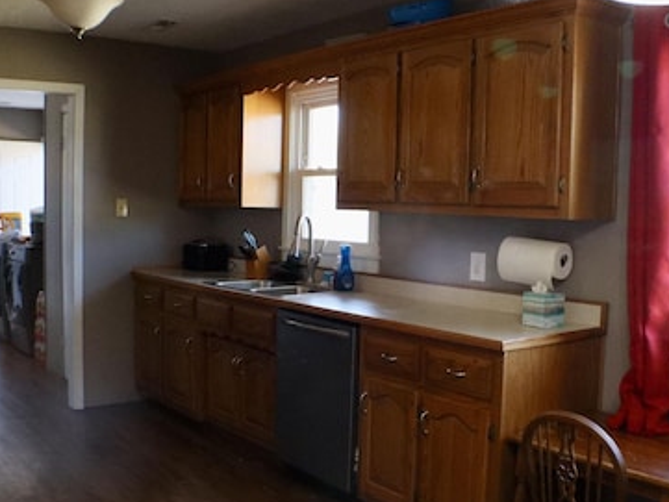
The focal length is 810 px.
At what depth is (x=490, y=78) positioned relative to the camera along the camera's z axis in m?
3.14

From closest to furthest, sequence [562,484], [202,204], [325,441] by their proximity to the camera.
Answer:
[562,484] < [325,441] < [202,204]

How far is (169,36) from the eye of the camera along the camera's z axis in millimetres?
5015

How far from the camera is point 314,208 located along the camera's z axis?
4.69 m

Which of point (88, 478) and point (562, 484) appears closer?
point (562, 484)

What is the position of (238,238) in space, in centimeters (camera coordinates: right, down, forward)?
(-63, -8, 532)

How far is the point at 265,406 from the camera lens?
3965 millimetres

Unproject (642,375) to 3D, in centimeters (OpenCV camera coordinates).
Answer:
(110, 44, 289)

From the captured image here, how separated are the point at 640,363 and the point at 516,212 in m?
0.71

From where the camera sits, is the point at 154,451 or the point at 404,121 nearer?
the point at 404,121

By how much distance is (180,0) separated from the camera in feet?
13.6

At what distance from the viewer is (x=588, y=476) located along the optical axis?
237 centimetres

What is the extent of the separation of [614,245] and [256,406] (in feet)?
6.26

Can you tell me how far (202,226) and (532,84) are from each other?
10.0 feet

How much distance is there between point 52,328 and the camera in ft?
20.3

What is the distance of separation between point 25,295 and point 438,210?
15.2 ft

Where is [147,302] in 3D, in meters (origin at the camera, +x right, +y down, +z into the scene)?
(-1.16, 0.32, 5.06)

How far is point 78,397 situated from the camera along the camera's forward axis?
510 centimetres

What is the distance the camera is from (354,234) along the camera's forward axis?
4373mm

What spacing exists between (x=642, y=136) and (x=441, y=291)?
46.6 inches

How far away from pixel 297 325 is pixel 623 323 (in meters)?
1.38

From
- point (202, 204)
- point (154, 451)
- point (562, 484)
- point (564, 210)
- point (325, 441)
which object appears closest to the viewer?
point (562, 484)

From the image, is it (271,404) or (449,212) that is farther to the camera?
(271,404)
